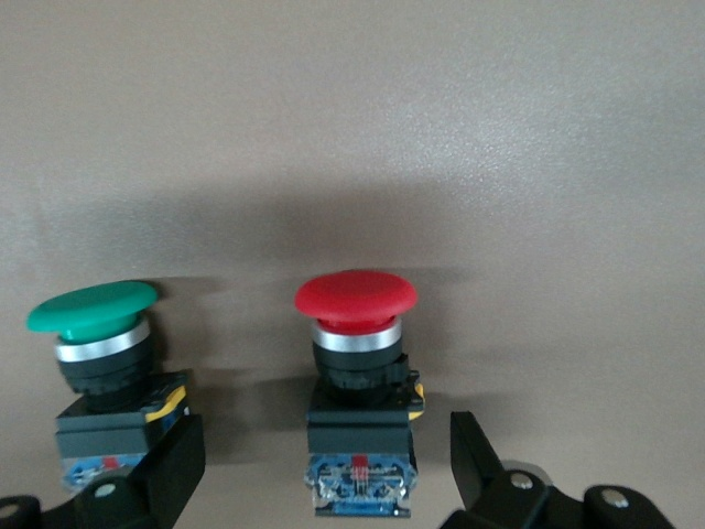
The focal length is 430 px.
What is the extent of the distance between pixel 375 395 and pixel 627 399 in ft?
0.325

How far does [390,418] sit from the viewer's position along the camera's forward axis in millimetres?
140

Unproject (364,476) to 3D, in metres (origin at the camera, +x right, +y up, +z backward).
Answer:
(0.003, -0.071, -0.144)

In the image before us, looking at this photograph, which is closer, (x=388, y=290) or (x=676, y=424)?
(x=388, y=290)

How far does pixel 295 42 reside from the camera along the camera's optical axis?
0.145 m

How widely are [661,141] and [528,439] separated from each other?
0.118 m

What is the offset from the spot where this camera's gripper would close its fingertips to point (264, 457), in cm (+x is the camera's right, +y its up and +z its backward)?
(-2.6, -2.0, -1.2)

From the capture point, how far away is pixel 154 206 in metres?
0.158

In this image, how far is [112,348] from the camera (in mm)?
143

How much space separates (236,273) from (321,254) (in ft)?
0.109

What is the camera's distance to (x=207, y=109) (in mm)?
151

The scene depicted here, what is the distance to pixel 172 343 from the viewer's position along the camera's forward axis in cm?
16.9

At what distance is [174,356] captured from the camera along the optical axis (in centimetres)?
17.0

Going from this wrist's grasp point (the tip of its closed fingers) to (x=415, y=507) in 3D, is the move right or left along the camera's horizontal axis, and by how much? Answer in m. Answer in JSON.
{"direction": "right", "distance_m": 0.036}

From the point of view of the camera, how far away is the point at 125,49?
14.8 cm

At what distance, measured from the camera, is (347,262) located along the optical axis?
0.159 metres

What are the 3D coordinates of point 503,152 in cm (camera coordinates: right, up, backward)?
(5.2, 3.9, -14.7)

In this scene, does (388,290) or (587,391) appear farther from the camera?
(587,391)

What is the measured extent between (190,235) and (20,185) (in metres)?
0.068

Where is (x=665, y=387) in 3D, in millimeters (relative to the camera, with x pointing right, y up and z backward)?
(117, -46, -159)

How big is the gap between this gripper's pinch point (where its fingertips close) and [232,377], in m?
0.041

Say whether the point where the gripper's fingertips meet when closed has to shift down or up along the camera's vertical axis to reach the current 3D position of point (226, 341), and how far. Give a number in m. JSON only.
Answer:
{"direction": "up", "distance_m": 0.030}

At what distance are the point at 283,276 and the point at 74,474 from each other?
101 mm
